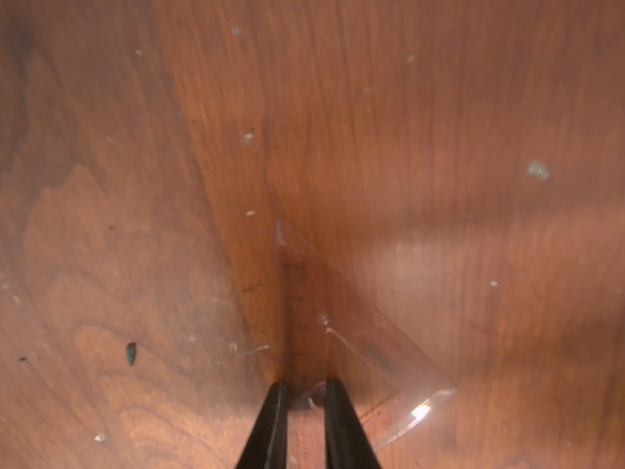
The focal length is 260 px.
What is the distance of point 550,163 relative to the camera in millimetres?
71

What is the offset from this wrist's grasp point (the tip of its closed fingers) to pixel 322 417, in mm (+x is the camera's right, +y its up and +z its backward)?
(5, -15, -6)

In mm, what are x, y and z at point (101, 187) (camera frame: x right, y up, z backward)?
(-59, 12, -73)

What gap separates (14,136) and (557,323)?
0.557 feet

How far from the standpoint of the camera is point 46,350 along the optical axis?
0.092 metres

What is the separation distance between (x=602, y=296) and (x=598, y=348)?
21 mm

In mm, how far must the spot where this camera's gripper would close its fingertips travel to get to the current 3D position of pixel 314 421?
18

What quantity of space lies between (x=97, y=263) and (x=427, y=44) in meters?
0.108

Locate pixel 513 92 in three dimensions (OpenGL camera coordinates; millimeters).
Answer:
(49, 32, -65)

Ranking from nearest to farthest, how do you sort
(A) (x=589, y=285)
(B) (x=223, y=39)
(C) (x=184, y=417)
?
(B) (x=223, y=39) < (A) (x=589, y=285) < (C) (x=184, y=417)

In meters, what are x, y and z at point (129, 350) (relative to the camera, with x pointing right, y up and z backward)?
(-0.066, -0.039, -0.092)

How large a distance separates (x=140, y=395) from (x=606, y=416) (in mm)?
182

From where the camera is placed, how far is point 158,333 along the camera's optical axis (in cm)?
9.0

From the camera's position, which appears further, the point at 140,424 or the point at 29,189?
the point at 140,424

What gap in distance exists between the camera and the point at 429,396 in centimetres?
9.8

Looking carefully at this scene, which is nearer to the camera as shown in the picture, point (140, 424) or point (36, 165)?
point (36, 165)

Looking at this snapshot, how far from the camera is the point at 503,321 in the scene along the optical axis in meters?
0.088

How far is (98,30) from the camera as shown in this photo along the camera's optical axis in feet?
0.200

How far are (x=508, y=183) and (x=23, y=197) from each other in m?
0.136

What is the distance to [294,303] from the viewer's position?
0.278 ft

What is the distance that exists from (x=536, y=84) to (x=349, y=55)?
46 millimetres

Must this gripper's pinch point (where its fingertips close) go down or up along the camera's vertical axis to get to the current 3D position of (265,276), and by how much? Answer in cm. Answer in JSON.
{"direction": "up", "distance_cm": 4.0}

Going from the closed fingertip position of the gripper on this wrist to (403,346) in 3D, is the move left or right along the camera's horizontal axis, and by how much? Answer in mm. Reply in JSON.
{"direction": "right", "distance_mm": 33}

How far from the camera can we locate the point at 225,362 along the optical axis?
3.69 inches

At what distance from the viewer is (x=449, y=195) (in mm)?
74

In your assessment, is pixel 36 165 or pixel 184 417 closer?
pixel 36 165

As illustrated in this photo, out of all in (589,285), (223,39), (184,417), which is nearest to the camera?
(223,39)
